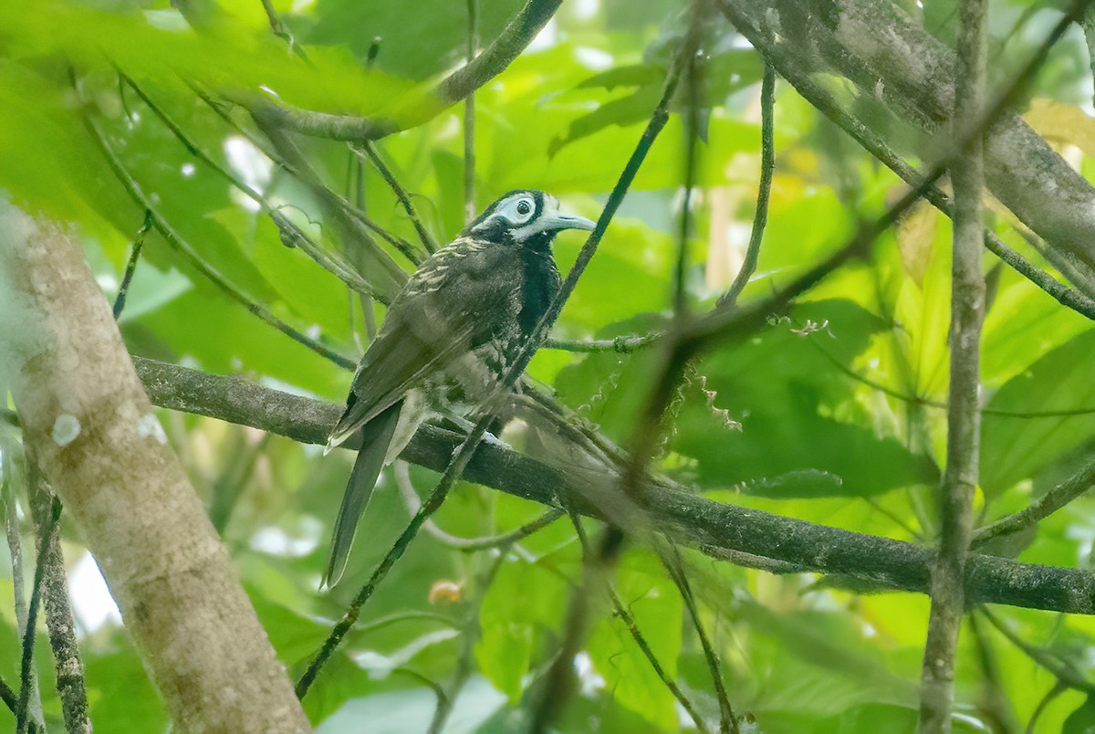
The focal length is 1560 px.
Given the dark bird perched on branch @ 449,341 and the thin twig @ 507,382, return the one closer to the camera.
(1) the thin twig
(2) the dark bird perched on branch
1
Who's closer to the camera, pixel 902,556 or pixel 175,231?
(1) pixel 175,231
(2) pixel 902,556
2
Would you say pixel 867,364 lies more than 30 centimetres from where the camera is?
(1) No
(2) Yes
2
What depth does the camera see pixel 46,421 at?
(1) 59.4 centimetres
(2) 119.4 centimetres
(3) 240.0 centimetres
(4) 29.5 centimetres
1
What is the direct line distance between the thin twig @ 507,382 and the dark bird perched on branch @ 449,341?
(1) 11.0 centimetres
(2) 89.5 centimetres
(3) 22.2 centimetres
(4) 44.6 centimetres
3
